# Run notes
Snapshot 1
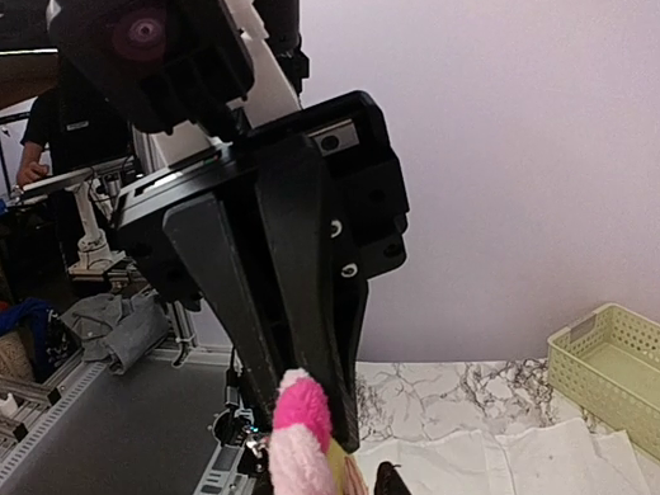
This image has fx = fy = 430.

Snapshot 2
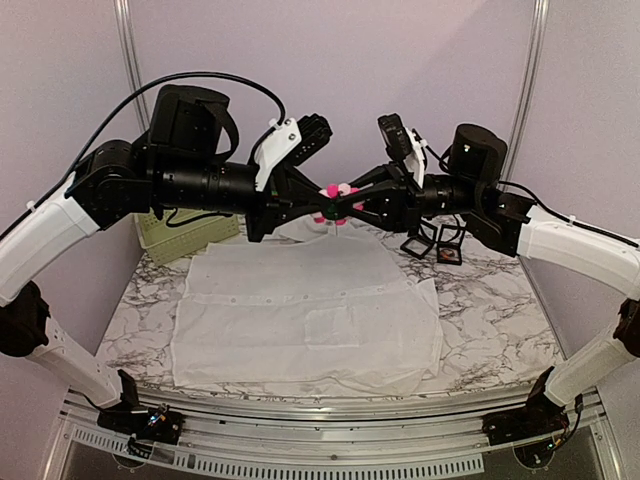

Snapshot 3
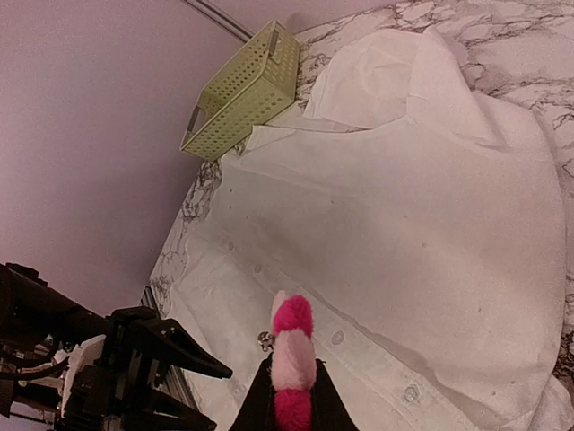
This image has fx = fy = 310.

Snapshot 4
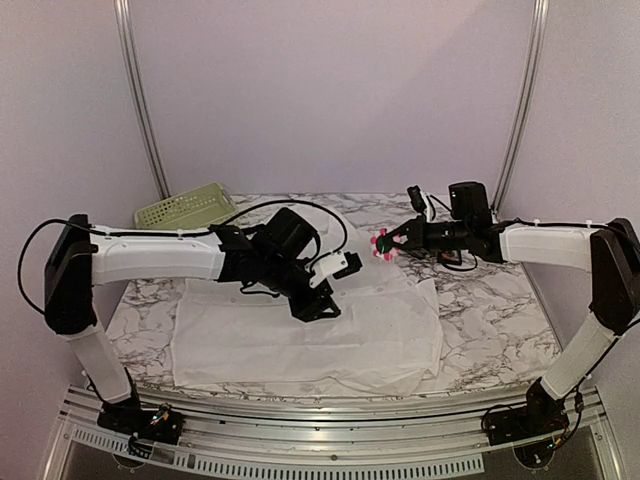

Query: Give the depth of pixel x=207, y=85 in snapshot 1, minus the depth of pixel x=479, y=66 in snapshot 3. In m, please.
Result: -0.152 m
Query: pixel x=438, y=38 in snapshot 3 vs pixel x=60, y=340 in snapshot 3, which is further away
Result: Pixel x=438, y=38 in snapshot 3
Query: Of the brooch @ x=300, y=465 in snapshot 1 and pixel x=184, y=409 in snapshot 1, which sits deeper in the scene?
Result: Pixel x=184, y=409 in snapshot 1
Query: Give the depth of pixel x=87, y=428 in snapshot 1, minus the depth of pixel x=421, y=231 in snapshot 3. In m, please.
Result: 0.390 m
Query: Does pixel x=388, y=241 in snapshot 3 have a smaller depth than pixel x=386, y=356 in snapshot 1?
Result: Yes
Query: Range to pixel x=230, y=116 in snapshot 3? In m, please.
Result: 0.529 m
